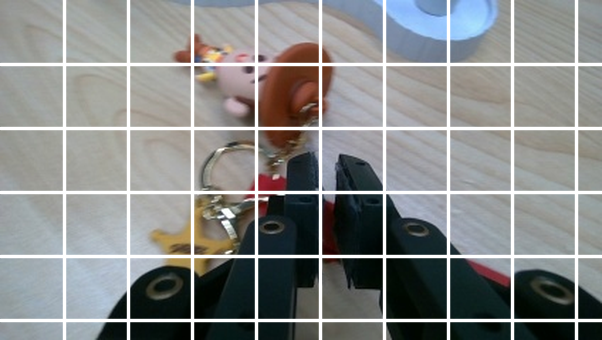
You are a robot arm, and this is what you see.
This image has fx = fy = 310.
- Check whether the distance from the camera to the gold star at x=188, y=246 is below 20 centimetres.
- yes
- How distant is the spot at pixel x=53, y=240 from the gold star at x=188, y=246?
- I'd say 5.0 centimetres.
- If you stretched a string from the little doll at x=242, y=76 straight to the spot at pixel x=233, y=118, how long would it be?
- 2.4 centimetres
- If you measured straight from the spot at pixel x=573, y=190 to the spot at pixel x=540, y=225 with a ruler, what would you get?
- Roughly 2.4 centimetres in a straight line.
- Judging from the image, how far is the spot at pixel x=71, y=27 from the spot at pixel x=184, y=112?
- Around 8.1 centimetres, point to point.
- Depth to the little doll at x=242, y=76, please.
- The camera is 11.6 centimetres from the little doll at x=242, y=76.
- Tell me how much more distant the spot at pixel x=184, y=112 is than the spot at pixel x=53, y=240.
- Just about 2.4 centimetres.
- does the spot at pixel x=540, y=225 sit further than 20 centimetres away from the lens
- no
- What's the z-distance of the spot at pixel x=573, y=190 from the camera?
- Looks like 12.6 centimetres.
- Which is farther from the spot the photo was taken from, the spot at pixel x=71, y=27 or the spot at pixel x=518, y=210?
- The spot at pixel x=71, y=27, by depth.
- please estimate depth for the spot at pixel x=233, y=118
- Its depth is about 13.5 centimetres.
